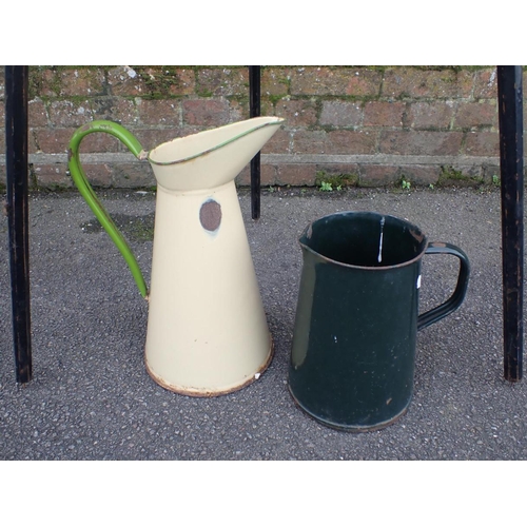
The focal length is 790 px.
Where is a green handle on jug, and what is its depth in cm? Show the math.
Location: (91, 192)
Edges: (91, 122), (145, 297)
Apparent size = √((145 − 91)² + (297 − 122)²) = 183 px
Actual size ≈ 27.6 cm
Distance = focal length × actual size ÷ apparent size = 790 × 27.6 ÷ 183 = 119.1 cm
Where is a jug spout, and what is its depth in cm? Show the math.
Location: (211, 154)
Edges: (155, 175), (282, 120)
Apparent size = √((282 − 155)² + (175 − 120)²) = 138 px
Actual size ≈ 19.3 cm
Distance = focal length × actual size ÷ apparent size = 790 × 19.3 ÷ 138 = 110.5 cm
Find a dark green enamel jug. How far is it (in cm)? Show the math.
Location: (363, 317)
Edges: (342, 429), (382, 216)
Apparent size = √((382 − 342)² + (429 − 216)²) = 217 px
Actual size ≈ 31.4 cm
Distance = focal length × actual size ÷ apparent size = 790 × 31.4 ÷ 217 = 114.3 cm
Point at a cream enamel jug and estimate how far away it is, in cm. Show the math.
Location: (195, 258)
Edges: (180, 138), (214, 393)
Apparent size = √((214 − 180)² + (393 − 138)²) = 257 px
Actual size ≈ 38.5 cm
Distance = focal length × actual size ÷ apparent size = 790 × 38.5 ÷ 257 = 118.3 cm
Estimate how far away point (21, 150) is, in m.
1.098
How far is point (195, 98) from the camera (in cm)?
185.2
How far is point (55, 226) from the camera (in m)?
1.790
